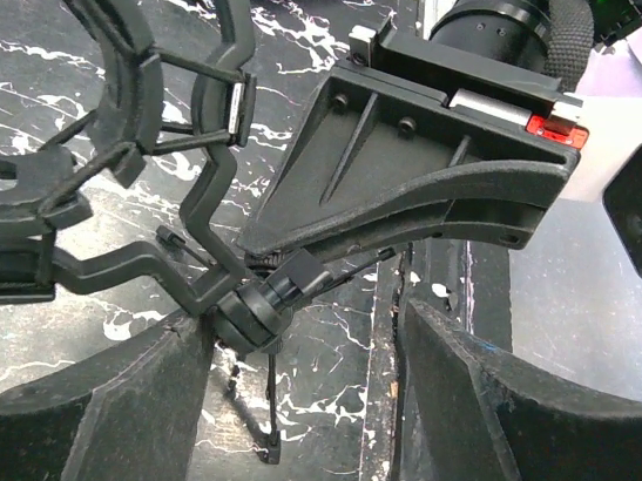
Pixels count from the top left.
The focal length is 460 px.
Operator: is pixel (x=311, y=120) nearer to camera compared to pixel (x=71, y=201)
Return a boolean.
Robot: false
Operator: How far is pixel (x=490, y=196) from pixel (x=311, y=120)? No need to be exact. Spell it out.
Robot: three inches
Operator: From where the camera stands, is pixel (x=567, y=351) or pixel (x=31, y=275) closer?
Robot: pixel (x=31, y=275)
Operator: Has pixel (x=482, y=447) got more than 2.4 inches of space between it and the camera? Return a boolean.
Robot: true
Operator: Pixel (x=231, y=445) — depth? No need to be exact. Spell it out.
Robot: twelve inches
